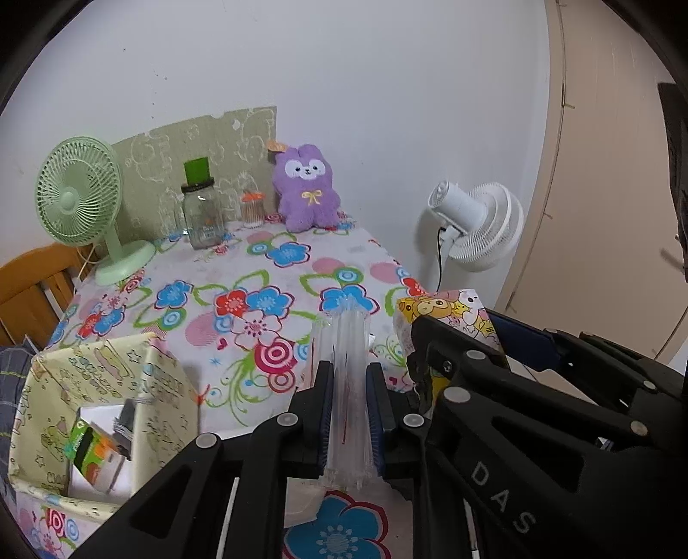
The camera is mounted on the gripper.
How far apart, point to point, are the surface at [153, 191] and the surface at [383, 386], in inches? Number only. 27.4
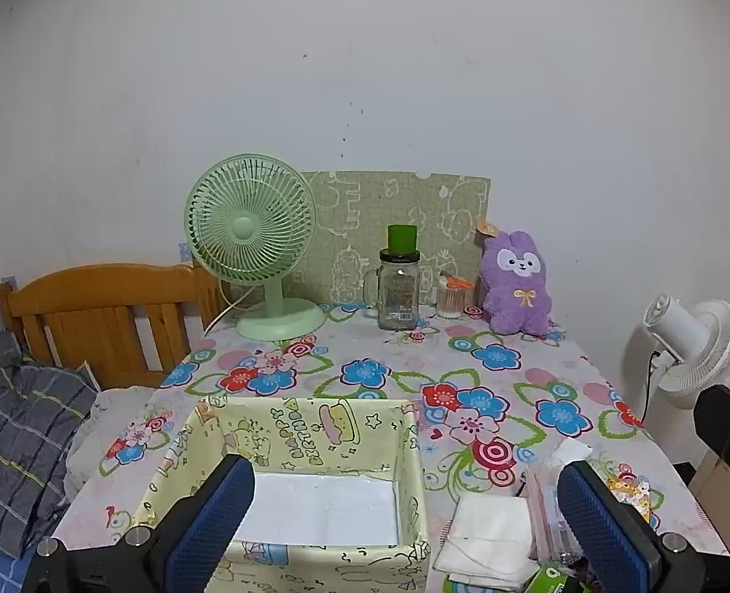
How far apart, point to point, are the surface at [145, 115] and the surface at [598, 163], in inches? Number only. 40.8
